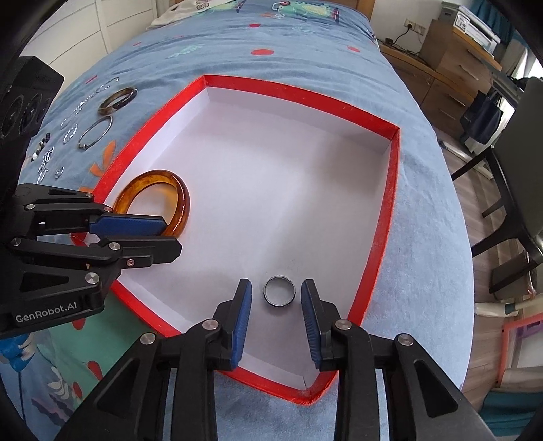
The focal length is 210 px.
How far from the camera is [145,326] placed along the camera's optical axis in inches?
4.32

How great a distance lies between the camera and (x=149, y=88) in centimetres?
23.2

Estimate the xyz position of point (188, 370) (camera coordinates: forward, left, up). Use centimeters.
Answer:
(5.1, 2.8, -4.4)

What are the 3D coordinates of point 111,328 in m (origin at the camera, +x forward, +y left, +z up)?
(0.105, 0.121, -0.071)

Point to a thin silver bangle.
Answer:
(97, 131)

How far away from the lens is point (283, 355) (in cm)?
11.1

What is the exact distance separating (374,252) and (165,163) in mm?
184

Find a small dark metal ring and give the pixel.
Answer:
(280,292)

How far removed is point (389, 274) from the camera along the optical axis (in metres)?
0.131

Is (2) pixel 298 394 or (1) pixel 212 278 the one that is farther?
(1) pixel 212 278

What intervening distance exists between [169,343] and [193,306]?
0.059 m

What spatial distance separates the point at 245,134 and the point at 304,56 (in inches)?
11.12

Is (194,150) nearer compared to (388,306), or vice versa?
(388,306)

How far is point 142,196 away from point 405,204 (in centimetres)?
23.0

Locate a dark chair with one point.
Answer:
[523, 153]

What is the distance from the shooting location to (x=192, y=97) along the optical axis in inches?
6.79

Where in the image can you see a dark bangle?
(117,100)

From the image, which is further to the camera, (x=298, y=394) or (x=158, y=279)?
(x=158, y=279)

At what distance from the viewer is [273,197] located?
154 mm

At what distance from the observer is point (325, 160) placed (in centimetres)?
16.7

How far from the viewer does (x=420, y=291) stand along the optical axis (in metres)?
0.126

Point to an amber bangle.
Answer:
(153, 178)
